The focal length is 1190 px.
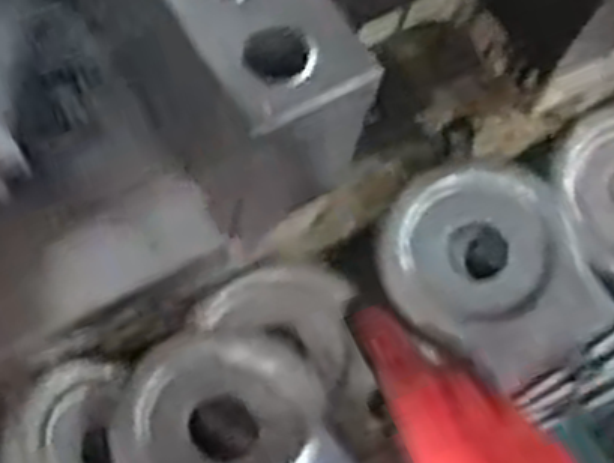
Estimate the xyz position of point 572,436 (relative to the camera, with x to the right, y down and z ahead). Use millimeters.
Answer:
(220, 171, 1041)

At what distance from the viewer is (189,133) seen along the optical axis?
0.517 m

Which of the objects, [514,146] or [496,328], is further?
[514,146]

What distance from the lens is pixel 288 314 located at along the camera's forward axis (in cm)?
58.6

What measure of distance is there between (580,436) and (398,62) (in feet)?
1.673

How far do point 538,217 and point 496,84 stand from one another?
7.9 centimetres

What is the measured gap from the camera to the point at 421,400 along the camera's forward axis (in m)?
0.470

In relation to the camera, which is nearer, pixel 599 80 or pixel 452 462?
pixel 452 462

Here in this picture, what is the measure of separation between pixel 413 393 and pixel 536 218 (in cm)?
16.7

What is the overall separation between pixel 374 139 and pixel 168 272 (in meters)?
0.180

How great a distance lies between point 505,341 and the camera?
1.912 ft

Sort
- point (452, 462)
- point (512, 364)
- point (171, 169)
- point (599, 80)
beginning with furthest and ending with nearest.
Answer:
point (599, 80)
point (512, 364)
point (171, 169)
point (452, 462)

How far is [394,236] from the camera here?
0.611 m

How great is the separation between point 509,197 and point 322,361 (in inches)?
5.02

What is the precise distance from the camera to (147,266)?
1.741 ft

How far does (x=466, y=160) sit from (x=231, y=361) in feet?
0.635

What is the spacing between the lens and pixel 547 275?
1.956 ft

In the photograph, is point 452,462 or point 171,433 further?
point 171,433

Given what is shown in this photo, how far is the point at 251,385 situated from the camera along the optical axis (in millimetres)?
538

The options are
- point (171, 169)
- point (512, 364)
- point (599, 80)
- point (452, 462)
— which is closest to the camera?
point (452, 462)

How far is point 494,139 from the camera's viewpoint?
2.172 feet

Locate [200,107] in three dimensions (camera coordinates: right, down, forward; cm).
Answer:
(-4.6, -5.4, 51.3)

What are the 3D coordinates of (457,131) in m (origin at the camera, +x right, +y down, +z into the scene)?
(0.080, -0.054, 0.653)
